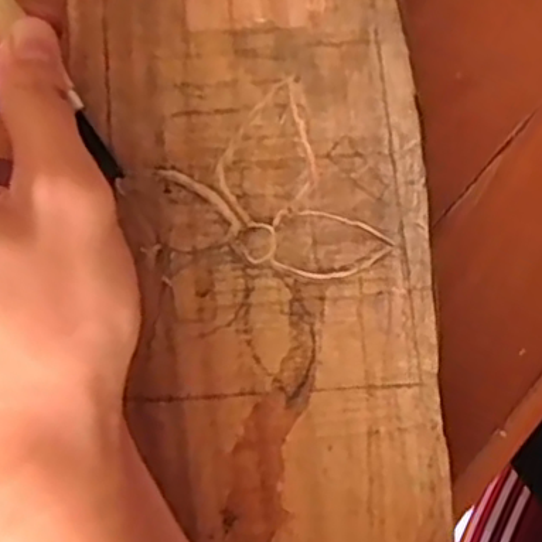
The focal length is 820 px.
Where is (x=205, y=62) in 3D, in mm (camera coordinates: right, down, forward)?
(-21, -69, 276)

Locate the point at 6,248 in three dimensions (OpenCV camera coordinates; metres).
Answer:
(-0.065, -0.005, 0.207)

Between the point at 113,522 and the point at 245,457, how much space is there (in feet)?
0.20

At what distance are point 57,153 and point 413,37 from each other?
161 millimetres

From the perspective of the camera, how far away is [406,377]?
10.01 inches

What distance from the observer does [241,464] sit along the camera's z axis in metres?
0.25

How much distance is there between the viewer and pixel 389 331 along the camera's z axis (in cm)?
25.8

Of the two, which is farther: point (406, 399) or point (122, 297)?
point (406, 399)

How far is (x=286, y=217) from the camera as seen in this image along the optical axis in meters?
0.27

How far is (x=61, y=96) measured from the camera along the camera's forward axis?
9.44 inches

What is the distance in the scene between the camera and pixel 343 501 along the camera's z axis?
24.8 centimetres

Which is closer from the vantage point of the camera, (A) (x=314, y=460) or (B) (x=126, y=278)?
(B) (x=126, y=278)

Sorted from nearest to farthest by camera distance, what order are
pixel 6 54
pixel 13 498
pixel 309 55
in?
pixel 13 498
pixel 6 54
pixel 309 55

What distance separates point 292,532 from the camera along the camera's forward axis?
0.25 metres

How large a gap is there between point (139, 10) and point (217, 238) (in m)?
0.08

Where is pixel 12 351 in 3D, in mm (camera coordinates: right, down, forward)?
(-63, 20, 204)

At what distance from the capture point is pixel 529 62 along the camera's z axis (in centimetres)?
31.9

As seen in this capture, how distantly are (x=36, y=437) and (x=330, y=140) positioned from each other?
0.13m

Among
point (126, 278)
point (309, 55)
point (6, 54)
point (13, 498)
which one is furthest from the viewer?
point (309, 55)

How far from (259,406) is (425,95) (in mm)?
141

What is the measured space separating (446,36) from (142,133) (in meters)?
0.13

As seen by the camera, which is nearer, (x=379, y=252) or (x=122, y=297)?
(x=122, y=297)

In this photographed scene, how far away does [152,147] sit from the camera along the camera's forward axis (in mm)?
270
